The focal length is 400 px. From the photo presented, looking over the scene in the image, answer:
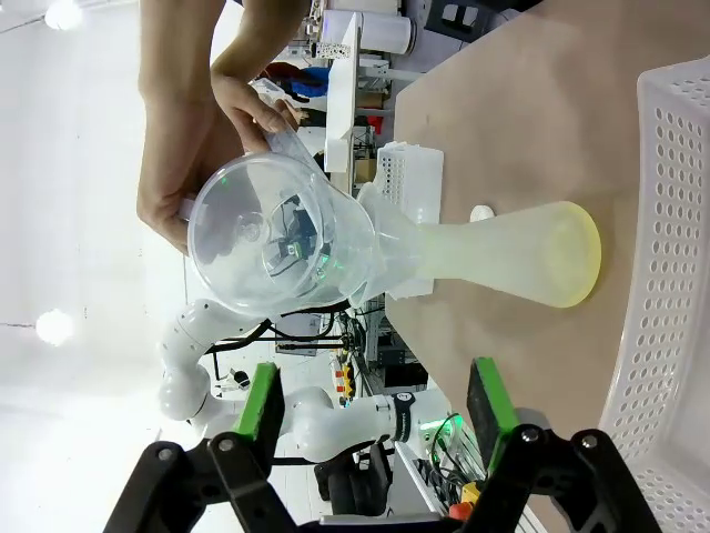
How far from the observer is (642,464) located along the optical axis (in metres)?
0.230

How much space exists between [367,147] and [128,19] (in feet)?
10.682

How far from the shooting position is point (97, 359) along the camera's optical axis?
406.4 centimetres

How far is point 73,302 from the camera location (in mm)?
3901

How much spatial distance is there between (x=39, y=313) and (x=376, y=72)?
4727mm

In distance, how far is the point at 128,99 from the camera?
361.7cm

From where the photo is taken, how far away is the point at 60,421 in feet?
10.493

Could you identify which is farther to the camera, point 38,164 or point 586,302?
point 38,164

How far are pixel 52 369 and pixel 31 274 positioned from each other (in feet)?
3.851

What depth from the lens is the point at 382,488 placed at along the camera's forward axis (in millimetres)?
2574

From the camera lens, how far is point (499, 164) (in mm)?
507

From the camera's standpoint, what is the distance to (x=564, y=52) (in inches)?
13.70

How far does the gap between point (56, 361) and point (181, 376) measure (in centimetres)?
477.0

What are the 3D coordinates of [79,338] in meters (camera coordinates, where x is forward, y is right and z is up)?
(3.984, -3.353, -0.789)

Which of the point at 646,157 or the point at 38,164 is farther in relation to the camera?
the point at 38,164

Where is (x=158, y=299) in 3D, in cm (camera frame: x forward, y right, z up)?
(411.3, -223.4, -29.9)

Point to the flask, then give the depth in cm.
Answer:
[499,259], 31.8 cm

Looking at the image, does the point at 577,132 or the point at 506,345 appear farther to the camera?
the point at 506,345
